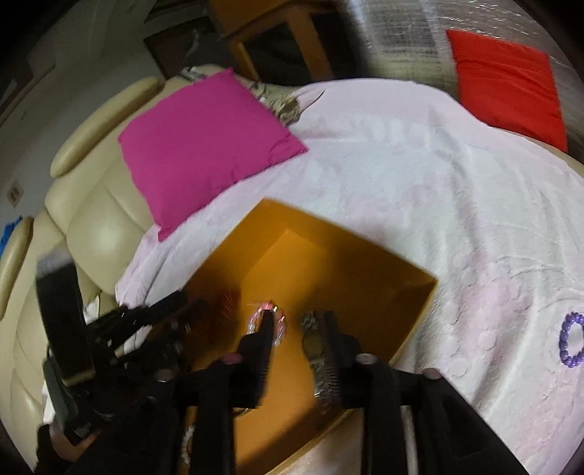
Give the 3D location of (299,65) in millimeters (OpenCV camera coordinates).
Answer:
(15, -741, 636)

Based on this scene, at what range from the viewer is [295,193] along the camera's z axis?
13.65 inches

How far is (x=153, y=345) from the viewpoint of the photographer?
0.430ft

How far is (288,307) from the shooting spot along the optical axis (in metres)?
0.22

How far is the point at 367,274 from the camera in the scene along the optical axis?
203mm

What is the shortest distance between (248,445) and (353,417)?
104 millimetres

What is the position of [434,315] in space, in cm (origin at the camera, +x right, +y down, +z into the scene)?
(12.2, 5.1, 16.6)

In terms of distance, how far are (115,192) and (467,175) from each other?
2.509 feet

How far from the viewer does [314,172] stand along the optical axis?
1.201 feet

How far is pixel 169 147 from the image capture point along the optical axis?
1.302 ft

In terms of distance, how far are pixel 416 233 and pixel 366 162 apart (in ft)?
0.60

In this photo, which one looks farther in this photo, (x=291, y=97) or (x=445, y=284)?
(x=291, y=97)

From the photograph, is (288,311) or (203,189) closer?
(288,311)

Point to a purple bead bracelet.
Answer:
[569, 344]

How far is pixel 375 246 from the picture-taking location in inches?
5.99

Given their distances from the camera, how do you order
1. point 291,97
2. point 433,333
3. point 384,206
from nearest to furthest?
point 433,333 < point 384,206 < point 291,97

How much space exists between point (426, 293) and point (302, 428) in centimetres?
14.8

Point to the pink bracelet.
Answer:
(281, 325)

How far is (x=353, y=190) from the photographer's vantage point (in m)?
0.30
